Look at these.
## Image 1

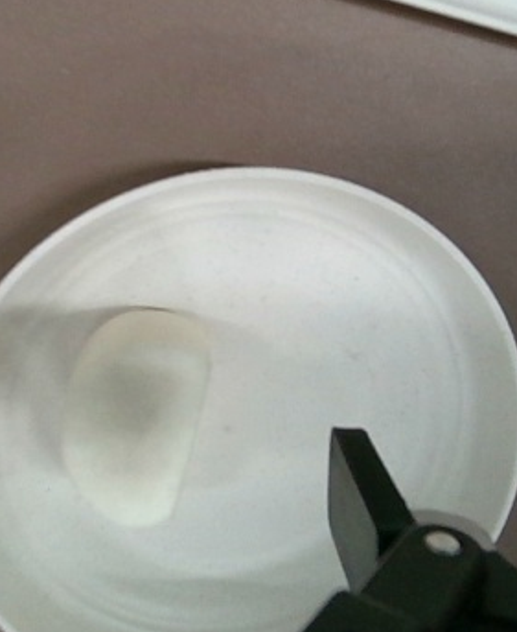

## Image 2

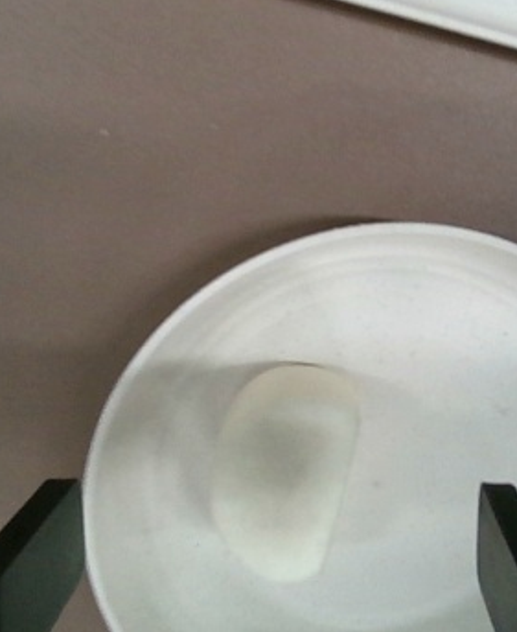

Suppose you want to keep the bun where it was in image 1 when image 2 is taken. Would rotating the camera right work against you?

no

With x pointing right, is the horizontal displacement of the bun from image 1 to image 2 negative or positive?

positive

